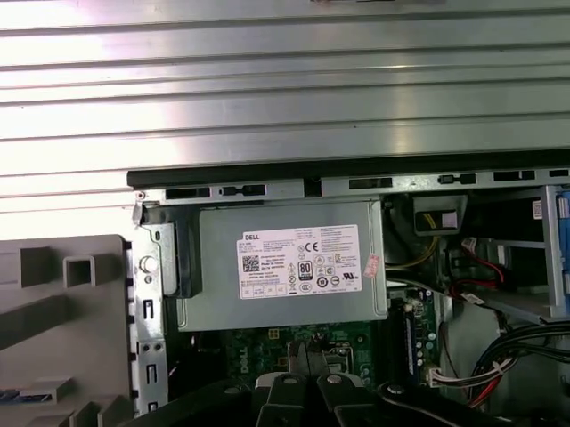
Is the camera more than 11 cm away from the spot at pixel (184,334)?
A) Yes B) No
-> A
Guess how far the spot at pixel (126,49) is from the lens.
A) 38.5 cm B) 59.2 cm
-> A
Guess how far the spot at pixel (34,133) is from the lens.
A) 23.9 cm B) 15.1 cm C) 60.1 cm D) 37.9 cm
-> D
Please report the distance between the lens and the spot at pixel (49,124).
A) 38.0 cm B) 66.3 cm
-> A
